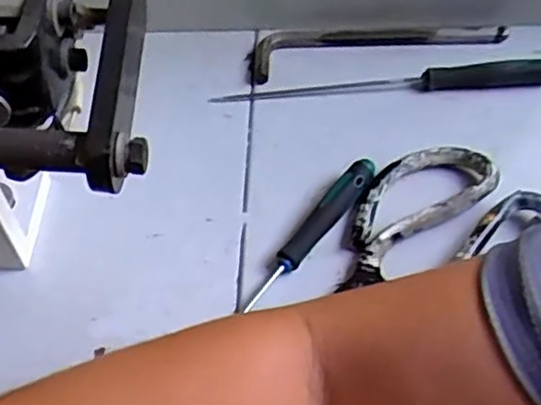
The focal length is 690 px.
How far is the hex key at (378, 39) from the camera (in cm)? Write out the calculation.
Edges: (249, 71), (506, 26)
Physical size: about 18.3 cm
Size in the image = sqrt((506 - 249)^2 + (71 - 26)^2) = 261 px
Distance = focal length * physical size / size in the image = 690 * 18.3 / 261 = 48.4 cm
